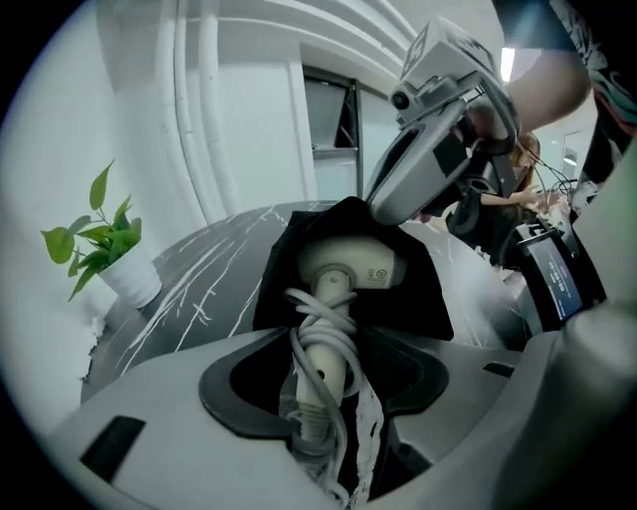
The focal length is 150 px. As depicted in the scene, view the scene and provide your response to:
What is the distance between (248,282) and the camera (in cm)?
21.1

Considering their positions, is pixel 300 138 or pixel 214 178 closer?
pixel 214 178

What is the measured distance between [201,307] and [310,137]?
1.157m

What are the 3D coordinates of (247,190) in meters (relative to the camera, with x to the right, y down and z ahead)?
(-0.424, -0.372, 0.782)

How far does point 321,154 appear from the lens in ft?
4.271

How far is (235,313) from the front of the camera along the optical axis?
0.546 feet

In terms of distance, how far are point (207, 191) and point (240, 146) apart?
1.082 feet

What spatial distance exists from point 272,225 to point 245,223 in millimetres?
106

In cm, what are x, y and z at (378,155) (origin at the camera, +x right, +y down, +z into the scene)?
(78.7, -134.2, 174.9)

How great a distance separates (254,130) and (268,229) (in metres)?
0.745

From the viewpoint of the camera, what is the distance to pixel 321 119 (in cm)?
129.7

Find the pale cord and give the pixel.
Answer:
(323, 334)

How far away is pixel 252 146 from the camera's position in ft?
2.287

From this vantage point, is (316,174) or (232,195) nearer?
(232,195)

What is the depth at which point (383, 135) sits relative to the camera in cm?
165.6

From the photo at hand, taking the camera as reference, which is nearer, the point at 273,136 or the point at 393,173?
the point at 393,173

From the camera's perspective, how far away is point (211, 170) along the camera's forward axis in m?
0.524

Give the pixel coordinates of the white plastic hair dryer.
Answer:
[350, 266]

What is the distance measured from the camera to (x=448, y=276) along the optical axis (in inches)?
7.00
